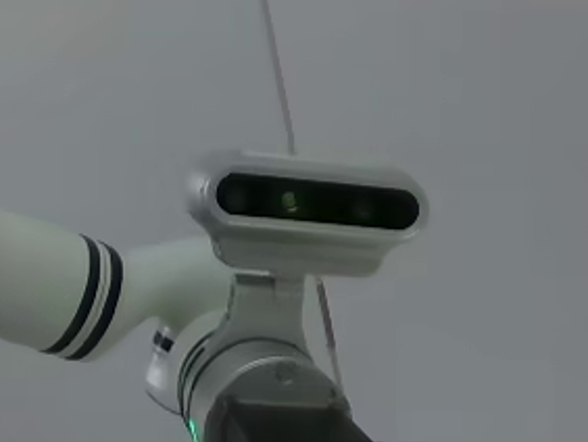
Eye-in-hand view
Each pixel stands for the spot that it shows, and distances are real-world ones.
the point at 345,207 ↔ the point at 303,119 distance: 37.9 centimeters
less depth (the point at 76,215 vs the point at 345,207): The point at 345,207
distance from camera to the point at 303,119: 84.8 centimeters
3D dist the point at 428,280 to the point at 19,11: 32.6 centimeters
